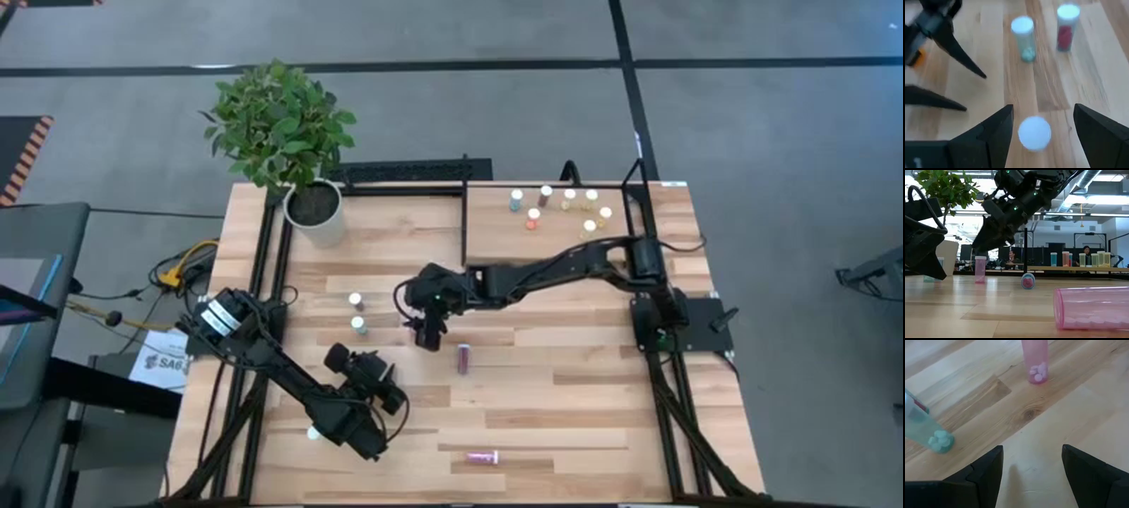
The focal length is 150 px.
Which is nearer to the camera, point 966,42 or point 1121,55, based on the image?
point 1121,55

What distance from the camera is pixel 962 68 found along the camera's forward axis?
0.24 metres

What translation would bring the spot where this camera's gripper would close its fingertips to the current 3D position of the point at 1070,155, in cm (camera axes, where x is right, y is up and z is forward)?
(3.9, -5.9, 5.3)

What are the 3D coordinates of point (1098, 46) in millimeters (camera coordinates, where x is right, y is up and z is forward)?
(121, 56, 215)

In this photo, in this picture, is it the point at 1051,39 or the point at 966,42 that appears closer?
the point at 1051,39

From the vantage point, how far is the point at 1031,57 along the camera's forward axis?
0.715 ft

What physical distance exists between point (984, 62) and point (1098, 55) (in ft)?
0.56

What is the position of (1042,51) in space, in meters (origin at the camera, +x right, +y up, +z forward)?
(0.040, 0.050, 0.229)

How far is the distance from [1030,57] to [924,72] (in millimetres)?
171

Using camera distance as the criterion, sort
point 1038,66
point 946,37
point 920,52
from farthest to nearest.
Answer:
point 920,52 > point 1038,66 > point 946,37

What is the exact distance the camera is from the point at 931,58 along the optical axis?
10.36 inches

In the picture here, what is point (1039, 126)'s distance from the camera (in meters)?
0.12

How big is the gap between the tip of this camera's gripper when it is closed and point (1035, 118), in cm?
2.0

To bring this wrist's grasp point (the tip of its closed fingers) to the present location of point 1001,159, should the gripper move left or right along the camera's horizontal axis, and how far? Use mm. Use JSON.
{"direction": "left", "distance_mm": 28}

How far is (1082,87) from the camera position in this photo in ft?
0.63

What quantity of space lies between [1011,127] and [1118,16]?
0.838ft

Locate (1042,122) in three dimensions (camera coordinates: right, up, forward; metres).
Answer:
(0.021, -0.032, 0.122)

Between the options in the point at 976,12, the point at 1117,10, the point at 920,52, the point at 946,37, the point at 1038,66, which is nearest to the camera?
the point at 946,37

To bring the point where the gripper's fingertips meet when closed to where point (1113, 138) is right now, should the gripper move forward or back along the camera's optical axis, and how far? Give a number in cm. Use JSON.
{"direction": "back", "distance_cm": 4.9}

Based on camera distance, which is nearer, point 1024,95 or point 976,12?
point 1024,95

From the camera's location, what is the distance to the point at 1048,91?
0.20m

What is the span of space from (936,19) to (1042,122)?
14.8cm

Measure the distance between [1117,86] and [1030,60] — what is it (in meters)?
0.12

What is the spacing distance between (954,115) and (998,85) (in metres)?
0.07

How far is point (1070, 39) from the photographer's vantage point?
20.3 cm

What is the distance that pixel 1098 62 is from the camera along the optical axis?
203mm

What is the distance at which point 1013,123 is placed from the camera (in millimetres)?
189
